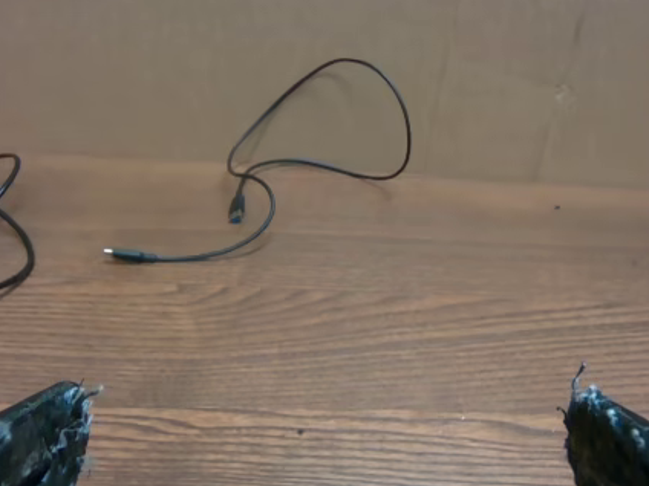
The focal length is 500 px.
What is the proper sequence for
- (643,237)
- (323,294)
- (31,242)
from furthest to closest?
(643,237) > (31,242) > (323,294)

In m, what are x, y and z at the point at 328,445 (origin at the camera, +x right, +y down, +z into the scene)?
(0.002, 0.115, 0.282)

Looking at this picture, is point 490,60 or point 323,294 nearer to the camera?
point 323,294

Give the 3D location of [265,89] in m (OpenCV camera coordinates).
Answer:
(-0.068, -0.178, 0.575)

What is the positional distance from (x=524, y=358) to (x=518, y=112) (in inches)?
13.89

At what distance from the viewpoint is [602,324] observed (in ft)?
1.282

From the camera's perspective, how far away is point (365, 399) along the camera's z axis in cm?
31.1

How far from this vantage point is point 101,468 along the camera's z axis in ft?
0.855

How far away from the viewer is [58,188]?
0.523m

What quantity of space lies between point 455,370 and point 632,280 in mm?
229

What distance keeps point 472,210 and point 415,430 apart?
12.37 inches

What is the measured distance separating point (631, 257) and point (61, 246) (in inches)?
21.02

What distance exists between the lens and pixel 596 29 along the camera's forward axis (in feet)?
1.799

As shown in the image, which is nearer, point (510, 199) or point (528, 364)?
point (528, 364)

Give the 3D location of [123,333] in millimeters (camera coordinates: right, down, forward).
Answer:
(-139, 63, 347)

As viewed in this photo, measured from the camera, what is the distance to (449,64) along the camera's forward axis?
0.565 metres

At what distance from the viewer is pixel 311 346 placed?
350mm

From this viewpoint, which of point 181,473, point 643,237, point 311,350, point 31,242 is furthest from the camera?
point 643,237

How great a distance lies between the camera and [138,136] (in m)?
0.599

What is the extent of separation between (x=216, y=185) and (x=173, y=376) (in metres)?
0.283

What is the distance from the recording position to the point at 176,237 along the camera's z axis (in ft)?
1.506

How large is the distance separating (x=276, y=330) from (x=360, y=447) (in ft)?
0.357

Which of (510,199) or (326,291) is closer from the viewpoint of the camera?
(326,291)
